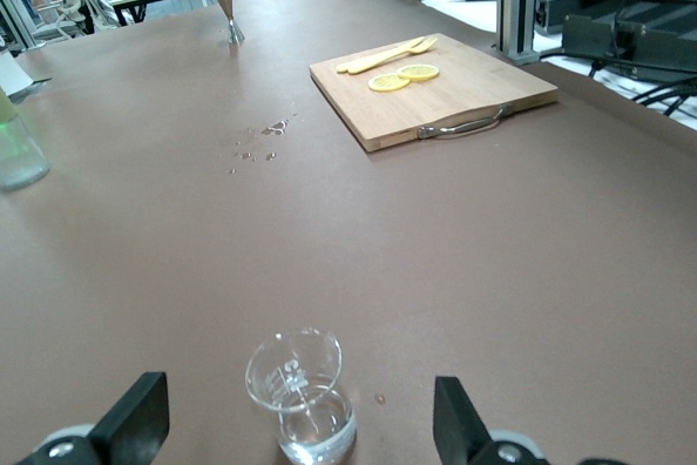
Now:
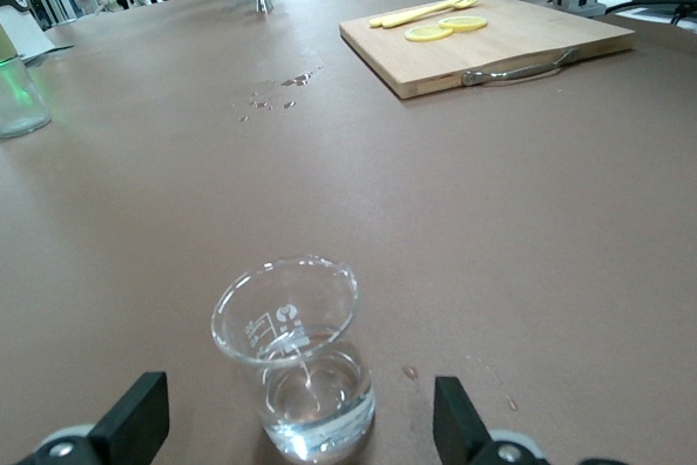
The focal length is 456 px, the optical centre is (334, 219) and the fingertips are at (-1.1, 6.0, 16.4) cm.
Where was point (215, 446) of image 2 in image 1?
[245, 462]
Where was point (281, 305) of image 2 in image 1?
[287, 361]
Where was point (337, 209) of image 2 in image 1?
[319, 264]
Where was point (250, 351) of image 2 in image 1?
[269, 396]
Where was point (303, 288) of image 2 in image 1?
[301, 348]
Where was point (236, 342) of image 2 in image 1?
[260, 391]
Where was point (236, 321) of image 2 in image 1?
[257, 376]
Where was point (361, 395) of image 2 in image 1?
[346, 418]
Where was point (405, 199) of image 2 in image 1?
[373, 253]
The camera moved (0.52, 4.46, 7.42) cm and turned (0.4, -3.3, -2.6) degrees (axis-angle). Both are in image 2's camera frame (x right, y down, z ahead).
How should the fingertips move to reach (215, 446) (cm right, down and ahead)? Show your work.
Same point in image 1: (245, 462)
Lens distortion: small
Corrected for the turn = (245, 462) rotated by (-0.4, 3.3, 2.6) degrees = (261, 460)
Parallax in x = 261 - 215 = 46 px
Pixels from centre = 261 - 334 = -73 px
Depth = (focal length × move right - pixels from centre × move ahead) / parallax = (456 × 0.52 - (-73) × 7.42) / 46 = (237.12 - (-541.66)) / 46 = 778.78 / 46 = 16.9 cm
Right of the camera = (x - centre x) × depth / focal length = (215 - 334) × 16.9 / 456 = -4.4 cm
Down from the camera = (y - centre y) × depth / focal length = (446 - 219) × 16.9 / 456 = 8.4 cm
Offset = (right, down, depth) - fingertips = (-4.4, 8.4, 16.9) - (-1.1, 6.0, 16.4) = (-3.3, 2.4, 0.5) cm
Between the fingers? no
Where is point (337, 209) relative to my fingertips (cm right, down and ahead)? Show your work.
Same point in image 1: (319, 264)
Lens distortion: small
Corrected for the turn = (319, 264) rotated by (-0.4, 3.3, 2.6) degrees = (343, 267)
Parallax in y = 267 - 209 = 58 px
Pixels from centre = 267 - 219 = 48 px
Depth = (focal length × move down - pixels from centre × move ahead) / parallax = (456 × 4.46 - 48 × 7.42) / 58 = (2033.76 - 356.16) / 58 = 1677.6 / 58 = 28.9 cm
Right of the camera = (x - centre x) × depth / focal length = (337 - 334) × 28.9 / 456 = 0.2 cm
Down from the camera = (y - centre y) × depth / focal length = (209 - 219) × 28.9 / 456 = -0.6 cm
Offset = (right, down, depth) - fingertips = (0.2, -0.6, 28.9) - (-1.1, 6.0, 16.4) = (1.3, -6.6, 12.5) cm
Between the fingers? no
